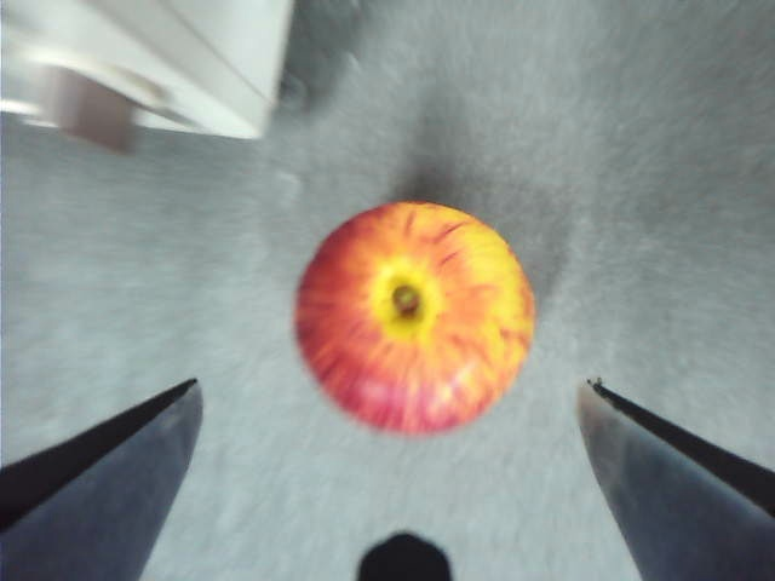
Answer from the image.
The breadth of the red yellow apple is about 3 in.
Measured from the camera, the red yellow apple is 6 in away.
